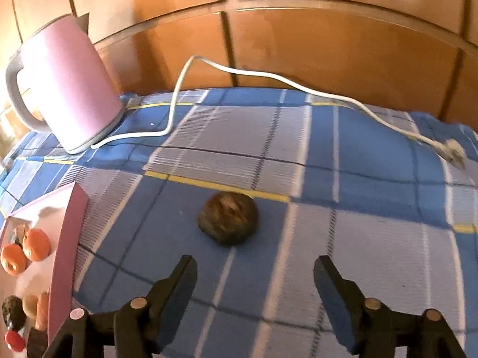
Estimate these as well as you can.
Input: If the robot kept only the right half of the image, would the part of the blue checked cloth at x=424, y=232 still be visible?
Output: yes
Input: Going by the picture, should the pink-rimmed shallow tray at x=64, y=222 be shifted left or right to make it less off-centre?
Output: right
